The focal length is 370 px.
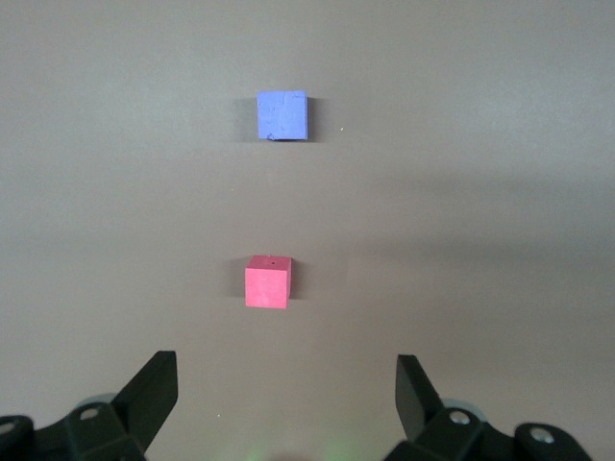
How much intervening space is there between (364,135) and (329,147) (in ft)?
0.17

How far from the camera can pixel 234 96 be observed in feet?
1.73

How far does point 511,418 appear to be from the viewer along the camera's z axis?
0.63 meters

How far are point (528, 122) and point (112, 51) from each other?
1.942ft

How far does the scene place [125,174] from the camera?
560mm

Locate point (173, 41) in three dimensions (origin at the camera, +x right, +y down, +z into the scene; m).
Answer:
(-0.190, -0.267, 0.512)

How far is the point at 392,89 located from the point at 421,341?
392mm

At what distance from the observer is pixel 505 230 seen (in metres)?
0.56

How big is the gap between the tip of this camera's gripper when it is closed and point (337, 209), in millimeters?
410

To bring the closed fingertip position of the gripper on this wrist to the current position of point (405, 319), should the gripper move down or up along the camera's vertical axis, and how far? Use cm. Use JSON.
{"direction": "down", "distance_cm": 7.4}

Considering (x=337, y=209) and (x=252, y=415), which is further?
(x=252, y=415)

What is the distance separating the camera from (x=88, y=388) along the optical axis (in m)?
0.66

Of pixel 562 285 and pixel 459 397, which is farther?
pixel 459 397

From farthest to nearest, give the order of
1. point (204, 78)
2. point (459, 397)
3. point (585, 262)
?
point (459, 397) > point (585, 262) > point (204, 78)

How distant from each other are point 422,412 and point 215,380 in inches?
23.46

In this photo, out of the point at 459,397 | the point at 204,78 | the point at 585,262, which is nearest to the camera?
the point at 204,78

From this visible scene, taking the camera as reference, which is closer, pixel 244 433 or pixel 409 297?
pixel 409 297

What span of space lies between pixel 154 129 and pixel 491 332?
0.61m

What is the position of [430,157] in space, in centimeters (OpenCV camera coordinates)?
(17.3, -11.0, 53.5)

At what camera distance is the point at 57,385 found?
2.160ft

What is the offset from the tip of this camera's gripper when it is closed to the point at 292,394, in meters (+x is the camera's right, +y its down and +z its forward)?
(-0.021, 0.214, 0.477)

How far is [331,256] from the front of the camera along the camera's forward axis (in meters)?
0.58

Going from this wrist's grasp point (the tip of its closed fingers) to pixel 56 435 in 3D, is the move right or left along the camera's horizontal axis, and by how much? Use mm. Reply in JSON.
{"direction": "left", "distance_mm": 60}

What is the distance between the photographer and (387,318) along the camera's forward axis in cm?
59.8

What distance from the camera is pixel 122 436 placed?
0.09 meters

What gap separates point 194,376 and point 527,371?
560mm

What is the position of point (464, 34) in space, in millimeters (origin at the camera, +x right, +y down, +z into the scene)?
(206, -268, 494)
